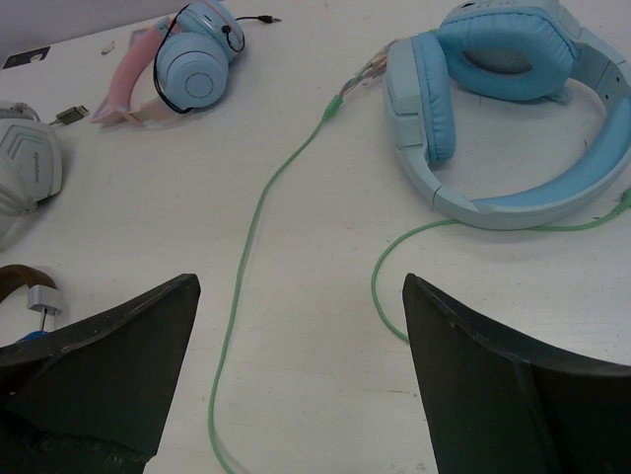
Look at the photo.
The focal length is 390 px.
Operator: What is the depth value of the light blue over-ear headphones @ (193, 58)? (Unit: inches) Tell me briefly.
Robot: That's 17.2 inches.
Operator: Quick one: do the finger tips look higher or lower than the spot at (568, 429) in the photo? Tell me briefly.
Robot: The finger tips are higher in the photo.
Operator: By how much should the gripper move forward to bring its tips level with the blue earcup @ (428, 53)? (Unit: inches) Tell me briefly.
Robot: I'd say 9.0 inches.
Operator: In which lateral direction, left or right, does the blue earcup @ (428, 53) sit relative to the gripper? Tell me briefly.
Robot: Should be right.
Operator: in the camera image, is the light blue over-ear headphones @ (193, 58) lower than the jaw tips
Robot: No.
